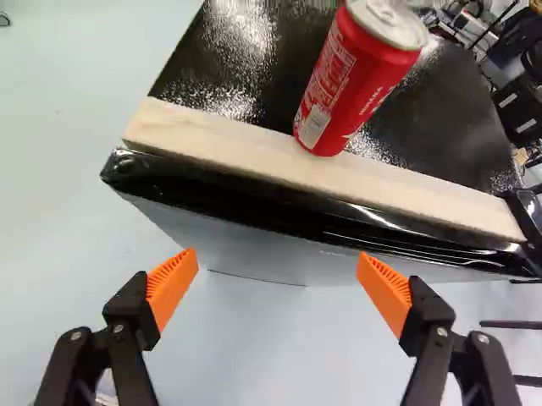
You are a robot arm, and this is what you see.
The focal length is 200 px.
The red drink can at (360, 76) sits 127 mm from the camera.
The range from the camera to the pale wooden strip at (322, 173) is 194 mm.
The z-distance from the camera to the surface at (469, 277) is 258 mm.
Seen from the camera, the surface at (472, 39) lies at a depth of 1390 mm.
Going straight from the red drink can at (360, 76) to the surface at (469, 277) covers 292 mm.
